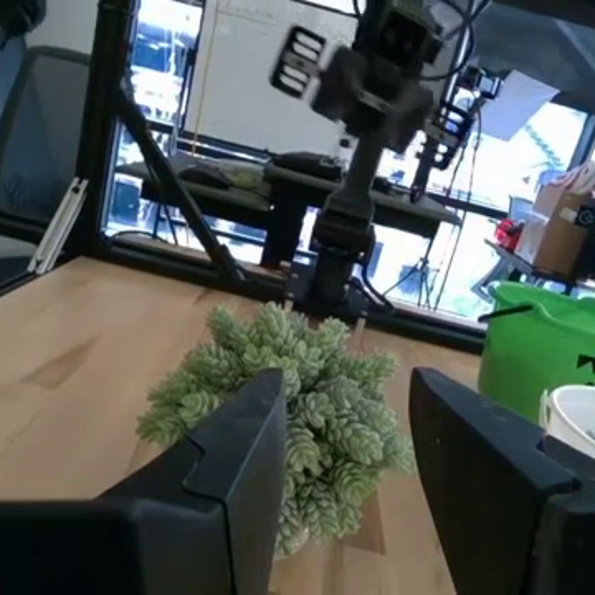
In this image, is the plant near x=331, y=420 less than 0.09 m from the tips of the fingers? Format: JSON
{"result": false}
